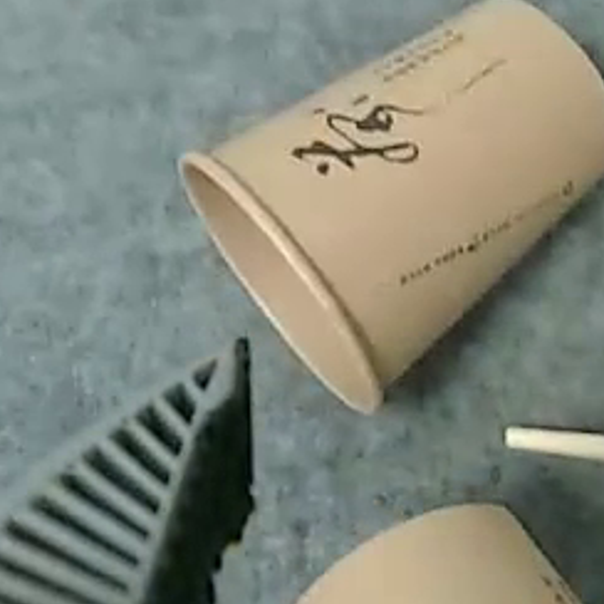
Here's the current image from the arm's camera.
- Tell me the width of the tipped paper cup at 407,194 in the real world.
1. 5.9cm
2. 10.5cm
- 1. 5.9cm
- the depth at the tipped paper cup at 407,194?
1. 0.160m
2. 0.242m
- 2. 0.242m
